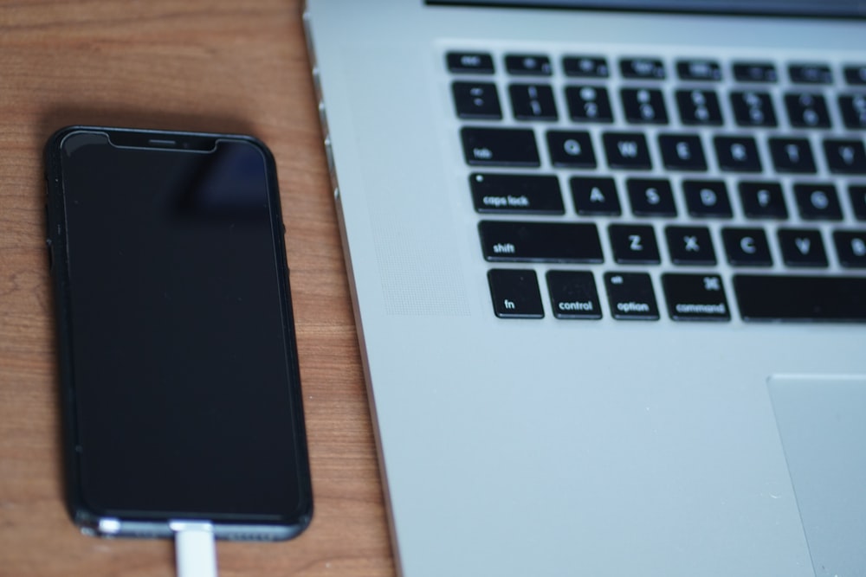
Prompt: How much does the black keyboard key located at (539, 241) measure along its longest side? Answer in a sentence.
Response: Lengthwise, the black keyboard key located at (539, 241) comes in at around 4.2 cm.

Prompt: i wonder if the black smartphone located at (174, 334) is wider than 10 cm
True or false?
Response: False

Prompt: Tell me the distance between the camera and the black smartphone located at (174, 334). Answer in a sentence.
Response: From the viewpoint of this photo, the black smartphone located at (174, 334) is 47.1 cm away.

Prompt: Checking: how far is the black keyboard key located at (539, 241) from my camera right now? Answer in a sentence.
Response: The depth of the black keyboard key located at (539, 241) is 51.7 cm.

Prompt: Tell me how far it is between the black smartphone located at (174, 334) and the black keyboard key located at (539, 241). Answer in a sentence.
Response: Measured point to point, the black smartphone located at (174, 334) and the black keyboard key located at (539, 241) are 13.1 cm apart.

